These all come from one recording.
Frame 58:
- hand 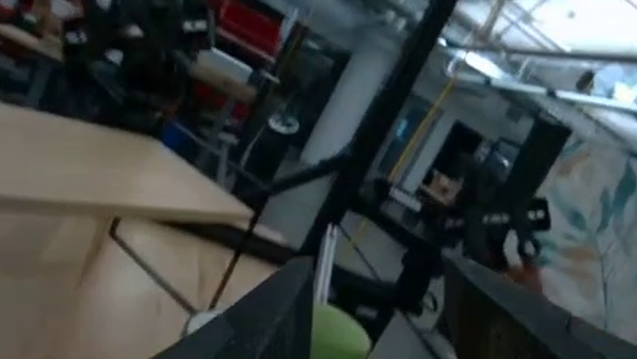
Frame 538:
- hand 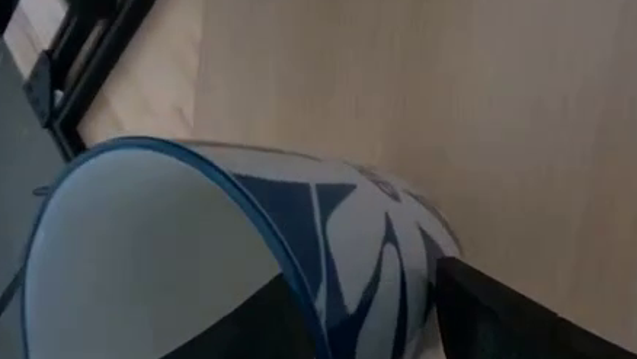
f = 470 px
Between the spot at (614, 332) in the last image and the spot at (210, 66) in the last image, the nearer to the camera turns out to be the spot at (614, 332) in the last image.
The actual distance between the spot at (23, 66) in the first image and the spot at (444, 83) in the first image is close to 3.08 metres.
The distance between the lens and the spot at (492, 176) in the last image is 0.29 metres.
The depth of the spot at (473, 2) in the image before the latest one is 3.93 metres.
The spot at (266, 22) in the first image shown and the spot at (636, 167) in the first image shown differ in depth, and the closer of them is the spot at (636, 167) in the first image shown.
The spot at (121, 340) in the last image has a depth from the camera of 0.12 metres.
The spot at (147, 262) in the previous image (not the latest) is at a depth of 0.62 metres.
